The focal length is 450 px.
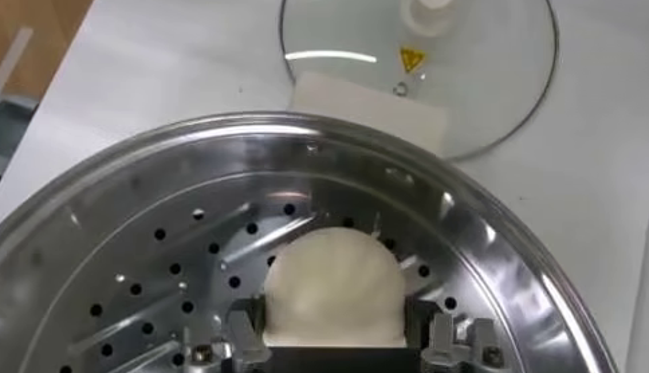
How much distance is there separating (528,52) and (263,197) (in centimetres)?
35.0

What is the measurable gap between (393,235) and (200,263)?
0.112 meters

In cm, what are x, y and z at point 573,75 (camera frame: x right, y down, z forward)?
(25.1, -11.1, 45.9)

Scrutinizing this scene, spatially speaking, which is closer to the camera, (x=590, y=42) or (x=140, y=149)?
(x=140, y=149)

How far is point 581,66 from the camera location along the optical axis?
0.462 m

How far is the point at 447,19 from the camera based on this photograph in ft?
1.400

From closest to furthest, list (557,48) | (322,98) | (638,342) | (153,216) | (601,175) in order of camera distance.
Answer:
(322,98)
(153,216)
(638,342)
(601,175)
(557,48)

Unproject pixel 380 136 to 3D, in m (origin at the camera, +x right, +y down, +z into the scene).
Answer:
(0.025, -0.022, 0.202)

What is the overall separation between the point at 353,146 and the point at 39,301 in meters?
0.184

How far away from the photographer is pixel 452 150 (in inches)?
17.06

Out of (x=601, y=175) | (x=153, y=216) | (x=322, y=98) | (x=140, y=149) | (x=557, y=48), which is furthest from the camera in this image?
(x=557, y=48)

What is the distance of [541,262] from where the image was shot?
18.5cm

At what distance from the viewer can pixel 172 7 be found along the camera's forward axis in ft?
1.561

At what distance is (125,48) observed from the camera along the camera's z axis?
460 millimetres

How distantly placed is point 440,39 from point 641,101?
0.209 m

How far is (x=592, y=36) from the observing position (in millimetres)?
472

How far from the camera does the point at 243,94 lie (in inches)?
17.62

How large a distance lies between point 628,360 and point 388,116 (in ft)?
1.091

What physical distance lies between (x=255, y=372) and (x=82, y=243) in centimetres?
14.5

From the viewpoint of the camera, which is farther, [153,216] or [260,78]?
[260,78]

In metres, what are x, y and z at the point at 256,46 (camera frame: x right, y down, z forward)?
(-0.070, -0.145, 0.464)

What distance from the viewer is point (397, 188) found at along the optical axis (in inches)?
9.12
